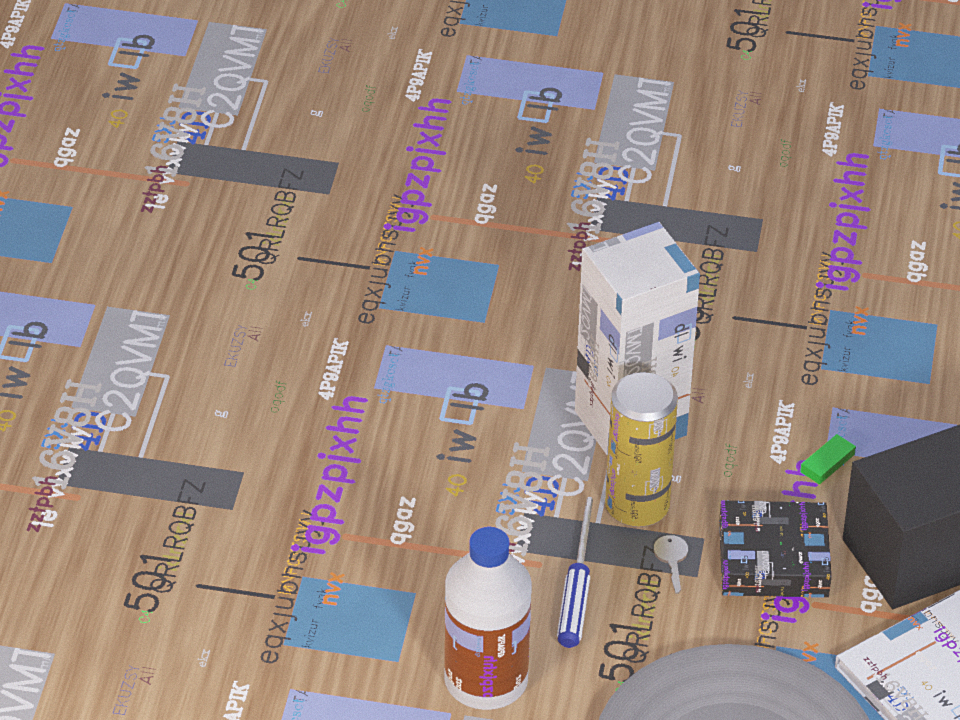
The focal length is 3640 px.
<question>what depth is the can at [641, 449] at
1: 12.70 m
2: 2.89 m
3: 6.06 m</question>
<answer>2: 2.89 m</answer>
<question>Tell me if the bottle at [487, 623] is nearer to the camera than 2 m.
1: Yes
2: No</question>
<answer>2: No</answer>
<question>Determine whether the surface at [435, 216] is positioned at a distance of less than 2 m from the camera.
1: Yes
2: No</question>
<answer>2: No</answer>
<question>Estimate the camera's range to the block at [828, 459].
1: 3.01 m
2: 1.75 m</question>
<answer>1: 3.01 m</answer>
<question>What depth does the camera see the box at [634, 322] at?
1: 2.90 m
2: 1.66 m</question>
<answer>1: 2.90 m</answer>
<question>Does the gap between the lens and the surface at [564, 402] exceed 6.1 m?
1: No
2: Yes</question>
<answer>1: No</answer>
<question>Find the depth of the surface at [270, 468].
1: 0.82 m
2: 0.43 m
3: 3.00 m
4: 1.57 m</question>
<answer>3: 3.00 m</answer>
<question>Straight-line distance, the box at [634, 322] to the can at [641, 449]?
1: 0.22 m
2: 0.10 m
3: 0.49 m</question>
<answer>2: 0.10 m</answer>
